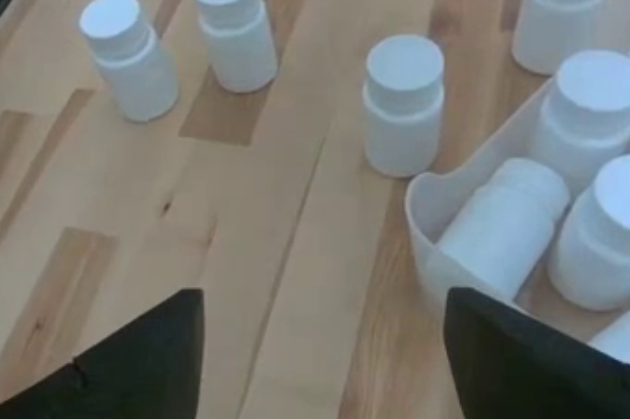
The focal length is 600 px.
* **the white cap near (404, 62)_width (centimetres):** 3.4
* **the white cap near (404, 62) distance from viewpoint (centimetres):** 28.3
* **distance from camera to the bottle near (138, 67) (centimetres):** 34.6
